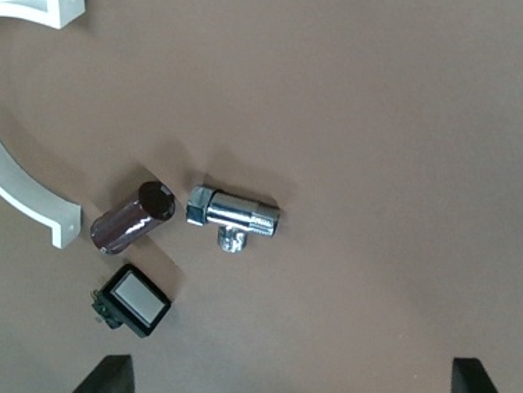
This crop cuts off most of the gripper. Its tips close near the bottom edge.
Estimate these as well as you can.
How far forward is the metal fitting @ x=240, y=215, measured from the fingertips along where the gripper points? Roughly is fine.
183 millimetres

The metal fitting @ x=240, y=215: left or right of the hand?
Left

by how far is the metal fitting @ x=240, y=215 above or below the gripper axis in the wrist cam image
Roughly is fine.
Up by 26 millimetres

